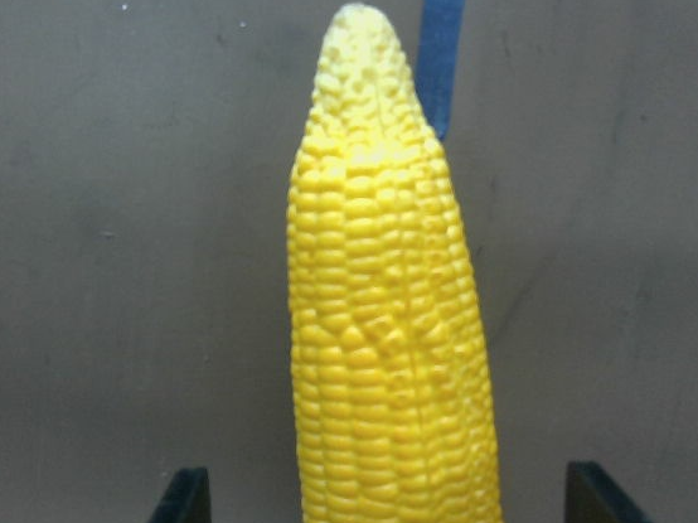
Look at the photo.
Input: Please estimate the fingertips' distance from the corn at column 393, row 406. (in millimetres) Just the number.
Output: 45
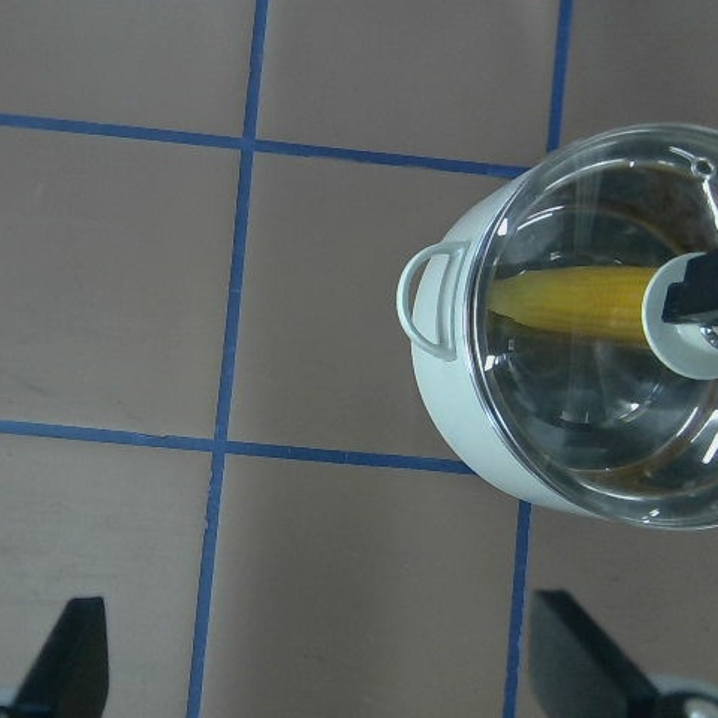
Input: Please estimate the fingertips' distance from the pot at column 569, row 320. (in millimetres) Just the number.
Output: 373
